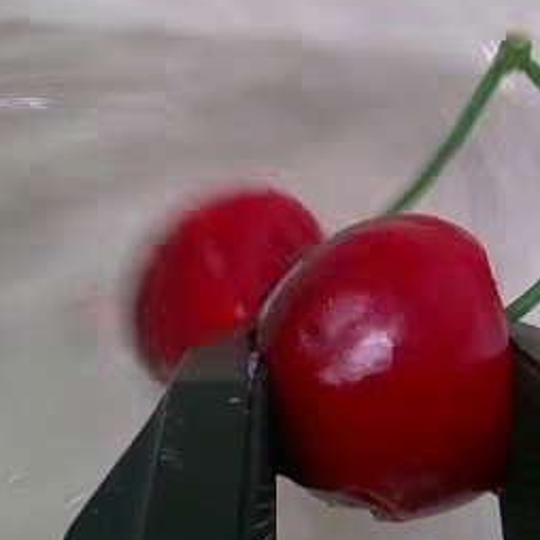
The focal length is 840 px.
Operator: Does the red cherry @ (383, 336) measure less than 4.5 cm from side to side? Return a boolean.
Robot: True
